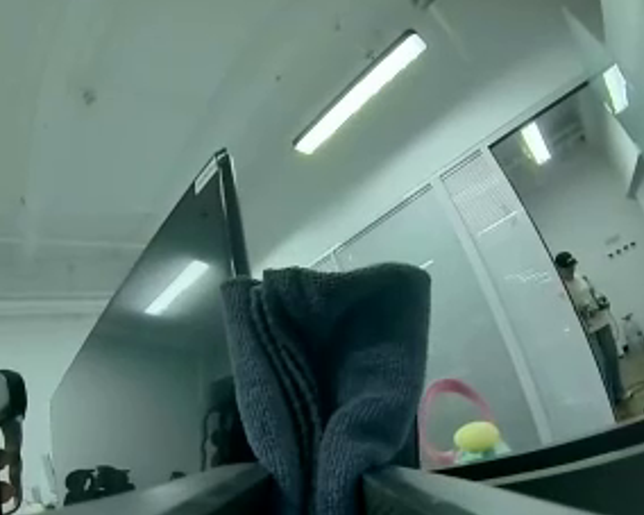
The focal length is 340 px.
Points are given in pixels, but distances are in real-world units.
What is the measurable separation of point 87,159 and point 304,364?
3462 mm

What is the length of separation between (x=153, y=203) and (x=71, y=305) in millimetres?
1518

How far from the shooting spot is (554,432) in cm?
191.9

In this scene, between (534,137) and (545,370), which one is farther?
(534,137)

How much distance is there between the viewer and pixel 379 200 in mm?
3075

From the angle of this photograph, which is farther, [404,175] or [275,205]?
[275,205]

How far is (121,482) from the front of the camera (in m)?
0.204

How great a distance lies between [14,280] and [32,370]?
3.578ft

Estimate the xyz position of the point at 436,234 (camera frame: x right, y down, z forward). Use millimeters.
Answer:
(915, -192, 2690)

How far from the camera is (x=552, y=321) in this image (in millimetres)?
2047

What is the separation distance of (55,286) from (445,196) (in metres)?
4.320

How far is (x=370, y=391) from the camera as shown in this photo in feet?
0.321

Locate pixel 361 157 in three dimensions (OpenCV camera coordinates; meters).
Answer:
(0.376, -0.953, 3.234)

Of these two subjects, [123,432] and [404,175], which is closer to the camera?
[123,432]

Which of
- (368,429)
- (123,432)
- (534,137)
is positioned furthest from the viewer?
(534,137)

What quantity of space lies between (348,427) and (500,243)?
8.494 ft

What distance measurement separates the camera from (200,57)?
242.9cm

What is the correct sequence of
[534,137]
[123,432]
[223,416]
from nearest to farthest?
[223,416] < [123,432] < [534,137]

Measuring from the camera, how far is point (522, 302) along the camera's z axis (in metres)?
2.191

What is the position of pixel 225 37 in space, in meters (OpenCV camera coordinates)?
(-0.711, -1.680, 2.361)

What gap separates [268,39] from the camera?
251.1 centimetres

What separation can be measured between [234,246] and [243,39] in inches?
114.13

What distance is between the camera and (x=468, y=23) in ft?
8.348
